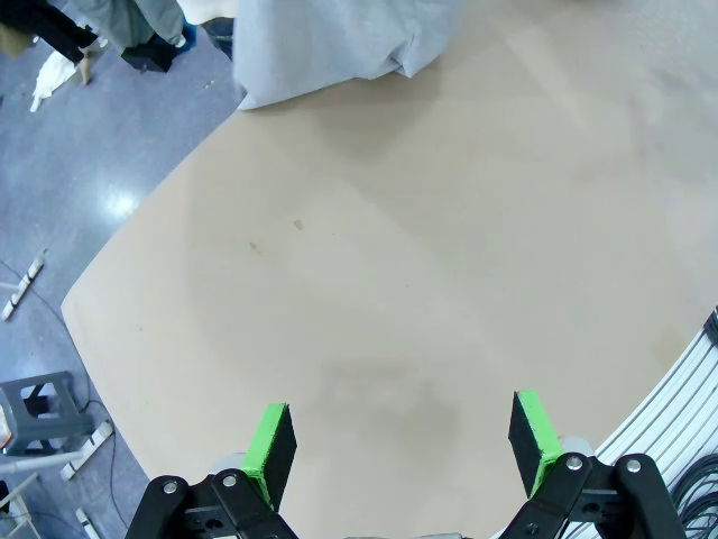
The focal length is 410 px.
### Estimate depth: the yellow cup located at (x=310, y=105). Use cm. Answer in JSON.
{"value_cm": null}

### In the actual world, point (x=81, y=381) is how far from the tan counter located at (x=393, y=247), in cm? Answer in JSON.
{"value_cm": 171.4}

